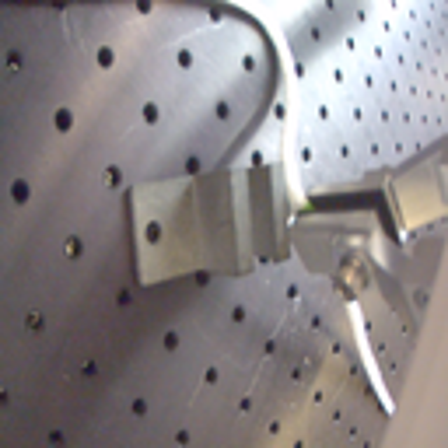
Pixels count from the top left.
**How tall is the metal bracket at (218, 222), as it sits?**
0.029 meters

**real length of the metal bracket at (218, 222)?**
0.060 meters

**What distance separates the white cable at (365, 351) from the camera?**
0.210 meters

